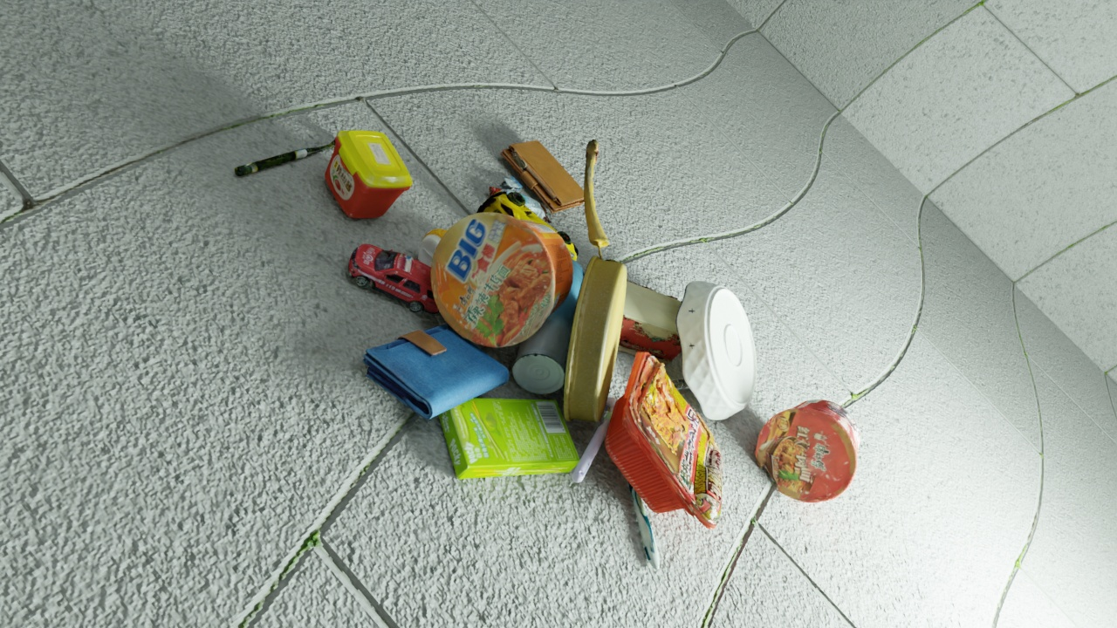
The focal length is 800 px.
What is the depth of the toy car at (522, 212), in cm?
110.6
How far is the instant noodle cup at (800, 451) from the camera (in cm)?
115.0
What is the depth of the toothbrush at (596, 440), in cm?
94.4
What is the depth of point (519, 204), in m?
1.175
